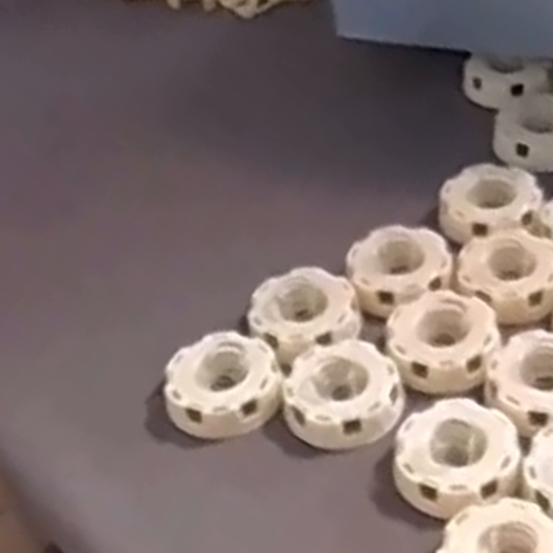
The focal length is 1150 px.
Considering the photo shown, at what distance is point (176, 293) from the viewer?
2.682 ft

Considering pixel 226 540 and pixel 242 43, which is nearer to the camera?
pixel 226 540

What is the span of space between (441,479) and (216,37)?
0.542 metres

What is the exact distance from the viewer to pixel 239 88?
0.957 metres

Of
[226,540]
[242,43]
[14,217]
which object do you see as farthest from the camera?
[242,43]

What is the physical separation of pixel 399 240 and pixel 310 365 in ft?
0.378

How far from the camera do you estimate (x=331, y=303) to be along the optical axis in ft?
2.278

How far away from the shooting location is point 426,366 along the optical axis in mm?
646

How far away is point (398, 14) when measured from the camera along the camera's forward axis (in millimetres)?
853

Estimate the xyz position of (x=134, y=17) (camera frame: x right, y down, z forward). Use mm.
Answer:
(-123, -226, 1041)

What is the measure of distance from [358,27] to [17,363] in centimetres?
36.3

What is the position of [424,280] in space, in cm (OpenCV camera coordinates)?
(9.1, 0.3, 69.6)

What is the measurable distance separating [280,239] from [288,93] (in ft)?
0.485

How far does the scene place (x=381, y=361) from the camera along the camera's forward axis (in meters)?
0.648

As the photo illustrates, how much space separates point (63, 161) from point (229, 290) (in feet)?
0.664

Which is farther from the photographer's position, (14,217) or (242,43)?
(242,43)

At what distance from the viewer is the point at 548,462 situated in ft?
1.887

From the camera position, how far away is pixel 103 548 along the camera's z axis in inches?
25.22

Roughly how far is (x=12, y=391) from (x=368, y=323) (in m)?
0.216

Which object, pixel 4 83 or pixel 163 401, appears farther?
pixel 4 83

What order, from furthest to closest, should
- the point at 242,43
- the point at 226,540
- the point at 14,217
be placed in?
the point at 242,43 > the point at 14,217 > the point at 226,540

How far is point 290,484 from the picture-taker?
62.7 cm

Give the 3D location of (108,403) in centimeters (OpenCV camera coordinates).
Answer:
(-10.1, 7.7, 69.9)
